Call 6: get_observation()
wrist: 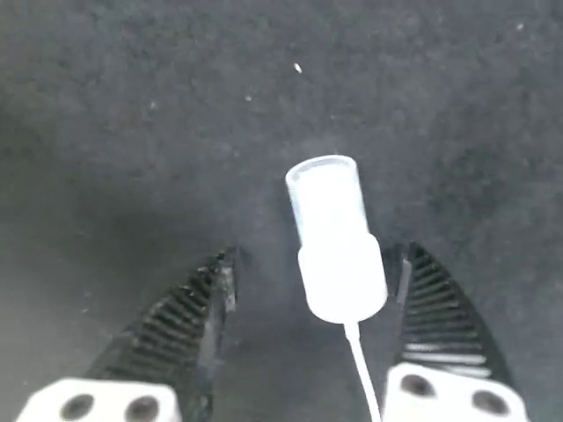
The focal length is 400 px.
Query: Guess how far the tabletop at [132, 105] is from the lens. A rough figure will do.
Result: about 4 in
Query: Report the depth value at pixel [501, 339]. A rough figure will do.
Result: about 6 in
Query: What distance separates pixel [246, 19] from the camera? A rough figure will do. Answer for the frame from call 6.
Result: about 4 in
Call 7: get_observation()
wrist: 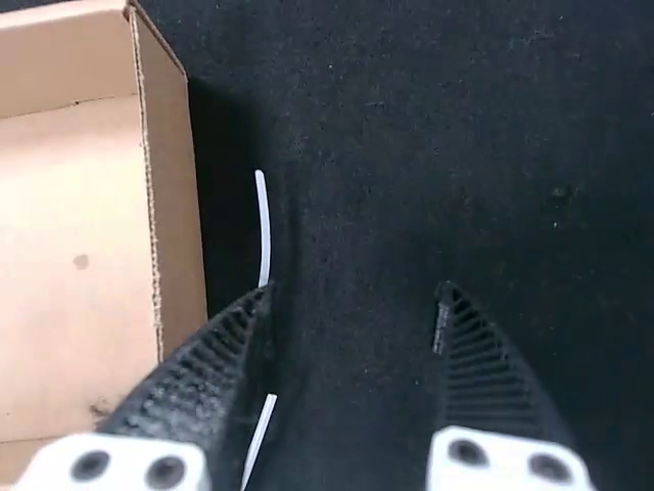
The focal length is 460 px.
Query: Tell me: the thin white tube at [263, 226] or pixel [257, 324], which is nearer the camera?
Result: pixel [257, 324]
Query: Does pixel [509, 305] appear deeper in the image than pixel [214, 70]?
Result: no
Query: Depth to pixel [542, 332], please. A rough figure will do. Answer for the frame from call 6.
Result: about 6 in
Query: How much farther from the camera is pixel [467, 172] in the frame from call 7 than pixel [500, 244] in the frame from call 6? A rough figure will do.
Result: 2 in
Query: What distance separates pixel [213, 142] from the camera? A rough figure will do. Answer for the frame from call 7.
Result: about 8 in
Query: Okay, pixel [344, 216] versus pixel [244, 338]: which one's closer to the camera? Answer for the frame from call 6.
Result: pixel [344, 216]
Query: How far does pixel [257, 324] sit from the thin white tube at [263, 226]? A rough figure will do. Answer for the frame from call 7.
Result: about 3 in
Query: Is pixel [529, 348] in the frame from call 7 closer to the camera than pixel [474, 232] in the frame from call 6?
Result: no
